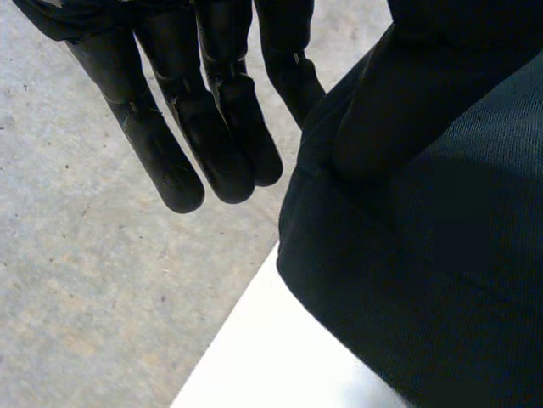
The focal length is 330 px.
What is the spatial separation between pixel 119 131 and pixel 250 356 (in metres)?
0.362

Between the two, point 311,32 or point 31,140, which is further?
point 311,32

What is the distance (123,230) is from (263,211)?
0.220 metres

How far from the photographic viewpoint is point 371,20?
708mm

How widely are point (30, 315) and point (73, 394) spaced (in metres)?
0.118

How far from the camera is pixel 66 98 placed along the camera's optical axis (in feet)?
1.514

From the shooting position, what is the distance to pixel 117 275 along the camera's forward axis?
1.532 ft

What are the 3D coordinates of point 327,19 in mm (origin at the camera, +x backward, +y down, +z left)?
(-661, -375, -109)

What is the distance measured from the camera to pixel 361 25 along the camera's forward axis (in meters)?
0.696

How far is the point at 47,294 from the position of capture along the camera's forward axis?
0.431m

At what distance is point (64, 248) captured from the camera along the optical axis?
443 mm

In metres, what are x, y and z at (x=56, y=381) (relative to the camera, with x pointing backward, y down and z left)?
(-0.427, 0.225, 0.279)

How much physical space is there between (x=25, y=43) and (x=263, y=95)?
348 mm

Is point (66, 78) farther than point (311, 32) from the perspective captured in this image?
No

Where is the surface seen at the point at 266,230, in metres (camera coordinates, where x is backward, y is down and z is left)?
(-0.566, 0.040, 0.009)

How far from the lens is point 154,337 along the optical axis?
18.88 inches

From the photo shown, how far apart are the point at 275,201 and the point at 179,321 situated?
24.5 centimetres

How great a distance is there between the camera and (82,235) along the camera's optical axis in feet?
1.489

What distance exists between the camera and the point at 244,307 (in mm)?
501

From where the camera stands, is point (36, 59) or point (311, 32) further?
point (311, 32)

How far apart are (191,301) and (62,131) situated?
0.992 ft
